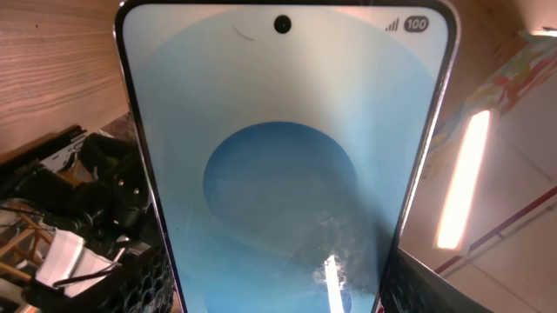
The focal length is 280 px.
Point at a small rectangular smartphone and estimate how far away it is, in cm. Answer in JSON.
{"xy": [285, 89], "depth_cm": 6.5}
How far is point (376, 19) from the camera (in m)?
0.058
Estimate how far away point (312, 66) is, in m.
0.063
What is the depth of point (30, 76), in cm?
36.3
